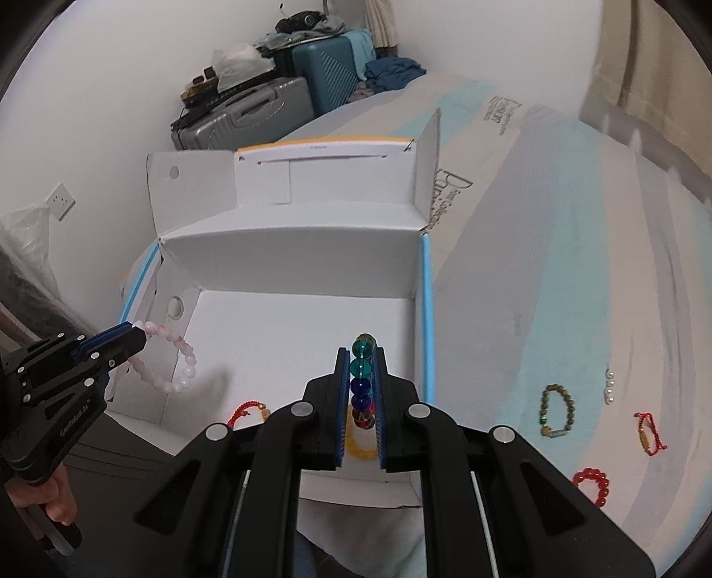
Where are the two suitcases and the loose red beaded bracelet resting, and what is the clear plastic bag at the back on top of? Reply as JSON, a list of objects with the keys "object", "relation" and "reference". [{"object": "suitcases", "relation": "next to", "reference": "white wall"}, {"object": "red beaded bracelet", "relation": "on", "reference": "striped bedding"}, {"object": "clear plastic bag", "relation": "on", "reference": "grey suitcase"}]
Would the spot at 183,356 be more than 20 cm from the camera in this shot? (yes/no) Yes.
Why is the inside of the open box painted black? It isn't black; the inside of the open box is white.
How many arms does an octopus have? An octopus has eight arms.
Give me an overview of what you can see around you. An open cardboard box stands at a bed with striped bedding, and several bracelets lie on the bed to its right. My gripper holds a string of coloured beads over the box, while another gripper on the left, with a hand near it, holds a pale pink beaded bracelet. Suitcases with clothes and other items piled on and around them are against the wall at the back.
